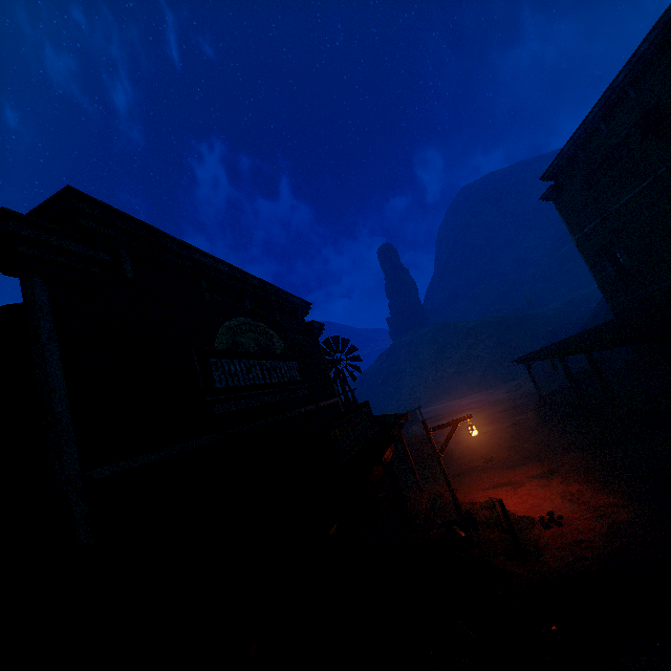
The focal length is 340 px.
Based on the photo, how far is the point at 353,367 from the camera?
18359 mm

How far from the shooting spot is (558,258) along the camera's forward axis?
243 feet

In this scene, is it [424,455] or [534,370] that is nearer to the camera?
[424,455]

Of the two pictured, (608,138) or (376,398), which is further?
(376,398)

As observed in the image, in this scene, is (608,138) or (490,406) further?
(490,406)

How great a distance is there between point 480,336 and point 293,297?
4828 centimetres

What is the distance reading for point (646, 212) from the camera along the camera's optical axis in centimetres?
1393

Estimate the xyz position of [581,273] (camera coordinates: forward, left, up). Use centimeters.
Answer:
(6638, -4864, 1234)

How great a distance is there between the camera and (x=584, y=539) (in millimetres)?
7922

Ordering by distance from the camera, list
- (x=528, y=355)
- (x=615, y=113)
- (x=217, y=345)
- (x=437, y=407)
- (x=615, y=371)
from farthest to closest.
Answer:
(x=437, y=407) → (x=528, y=355) → (x=615, y=371) → (x=615, y=113) → (x=217, y=345)

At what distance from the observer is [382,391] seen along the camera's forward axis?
234 ft

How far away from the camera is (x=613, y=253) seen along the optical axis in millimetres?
16266

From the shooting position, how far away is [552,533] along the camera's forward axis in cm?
864

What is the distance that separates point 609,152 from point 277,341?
16.5 m

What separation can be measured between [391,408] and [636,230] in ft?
172

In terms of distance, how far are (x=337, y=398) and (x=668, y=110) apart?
51.2 feet

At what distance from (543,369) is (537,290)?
50.6 m

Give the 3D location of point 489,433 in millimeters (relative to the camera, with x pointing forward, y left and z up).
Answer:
(21109, -9664, -6168)

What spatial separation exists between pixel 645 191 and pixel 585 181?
3.21 metres

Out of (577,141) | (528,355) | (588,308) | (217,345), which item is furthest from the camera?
(588,308)

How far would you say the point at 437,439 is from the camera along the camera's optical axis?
24.7 m

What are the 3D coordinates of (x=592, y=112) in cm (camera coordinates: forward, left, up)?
(1428, -1096, 948)

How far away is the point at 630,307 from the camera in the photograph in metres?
16.5
